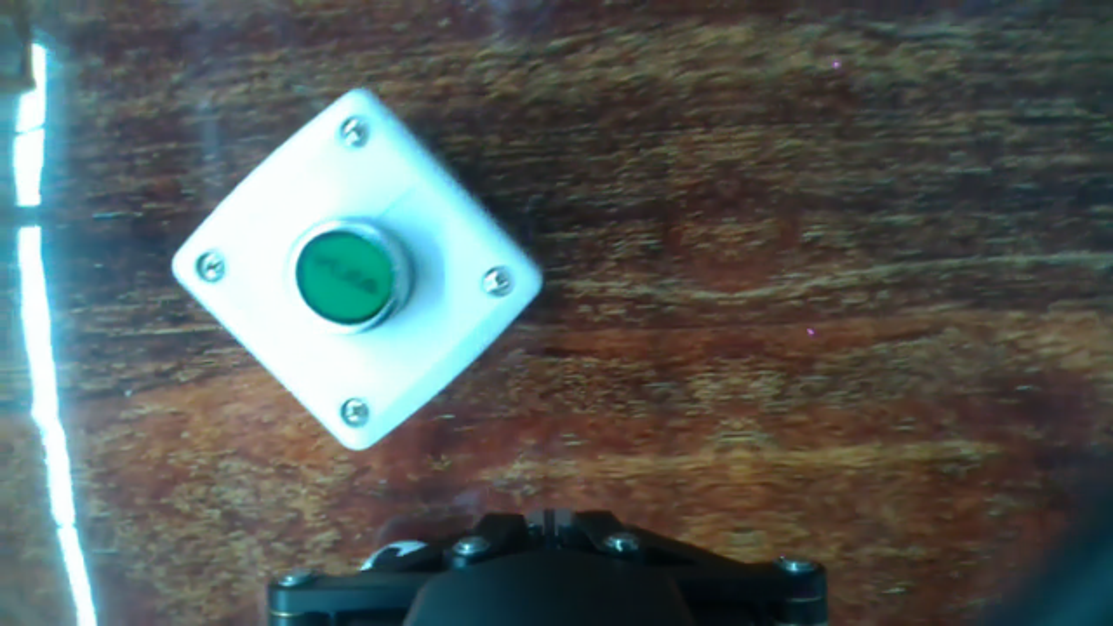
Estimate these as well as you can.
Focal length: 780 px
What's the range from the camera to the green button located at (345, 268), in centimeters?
19.2 cm.
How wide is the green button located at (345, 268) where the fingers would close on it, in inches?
0.9 in.
